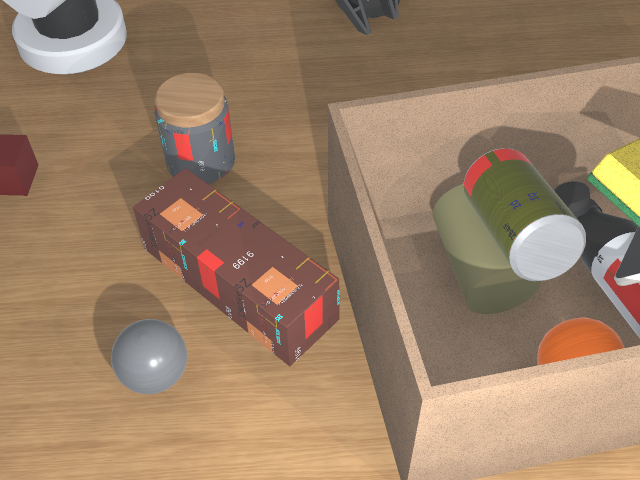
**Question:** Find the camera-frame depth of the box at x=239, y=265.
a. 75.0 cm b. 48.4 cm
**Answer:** a.

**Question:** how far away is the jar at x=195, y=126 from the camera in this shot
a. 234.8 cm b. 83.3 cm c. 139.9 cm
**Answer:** b.

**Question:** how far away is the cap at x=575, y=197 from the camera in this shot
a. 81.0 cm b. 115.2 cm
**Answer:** a.

